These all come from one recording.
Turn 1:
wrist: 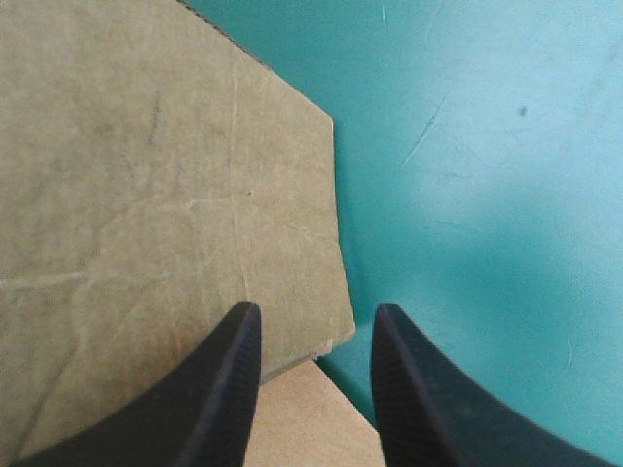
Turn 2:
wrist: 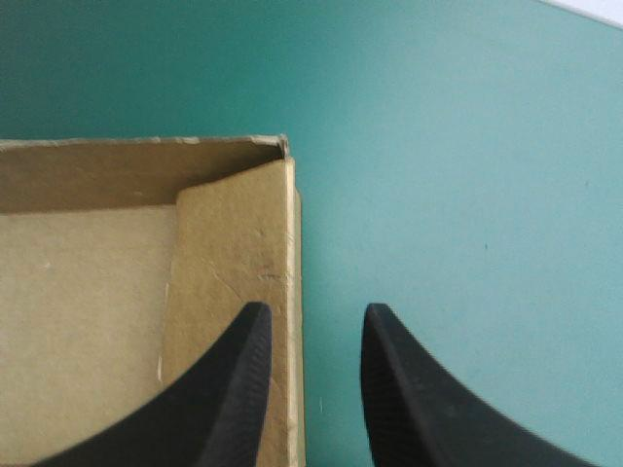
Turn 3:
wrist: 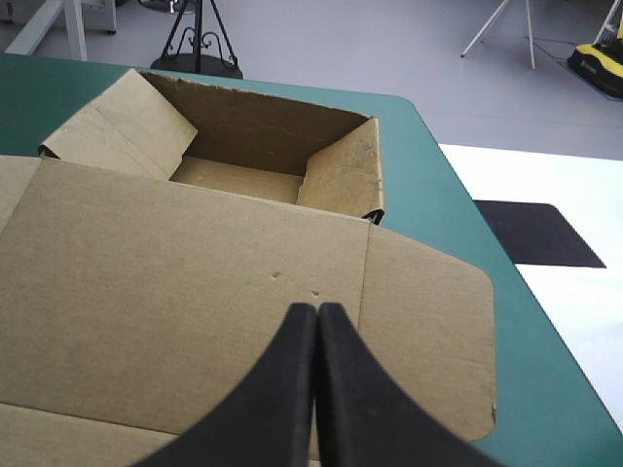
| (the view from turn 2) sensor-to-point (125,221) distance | 365 millimetres |
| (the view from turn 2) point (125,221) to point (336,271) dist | 163 millimetres |
